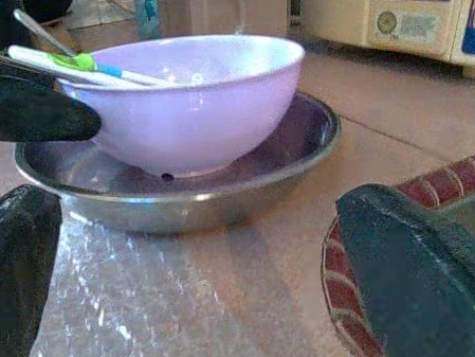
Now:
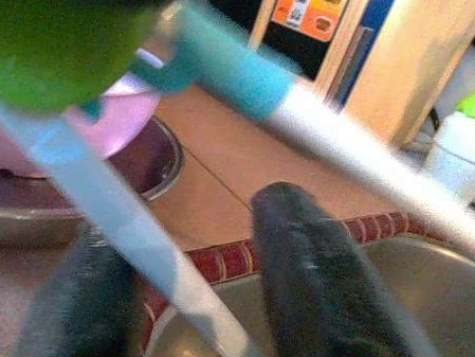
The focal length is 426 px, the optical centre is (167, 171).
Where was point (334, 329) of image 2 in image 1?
on the gripper
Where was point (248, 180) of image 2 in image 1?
[404, 124]
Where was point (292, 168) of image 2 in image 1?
[451, 101]
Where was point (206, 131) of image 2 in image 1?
[342, 91]
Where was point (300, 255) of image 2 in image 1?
on the gripper
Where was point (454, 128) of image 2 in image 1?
out of view
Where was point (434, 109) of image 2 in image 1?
out of view
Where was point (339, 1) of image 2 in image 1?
out of view
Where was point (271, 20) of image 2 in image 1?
out of view
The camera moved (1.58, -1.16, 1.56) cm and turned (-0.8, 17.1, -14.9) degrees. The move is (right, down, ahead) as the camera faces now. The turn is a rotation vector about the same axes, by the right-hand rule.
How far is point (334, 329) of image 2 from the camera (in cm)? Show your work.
Match in image 1: it moves with the camera, so can't triangulate
Estimated depth ≈ 5.9 cm
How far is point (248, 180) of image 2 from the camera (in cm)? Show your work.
Match in image 1: (404, 124)
Lens distortion: small
Without the rotation = (404, 124) rotated by (0.8, -17.1, 14.9) degrees = (263, 164)
Disparity in y = 164 - 180 = -16 px
Pixels from centre = 164 - 171 = -7 px
Depth = (focal length · move down - pixels from centre · move ahead) / disparity = (426 · (-1.16) - (-7) · 1.56) / (-16) = (-494.16 - (-10.92)) / (-16) = -483.24 / (-16) = 30.2 cm
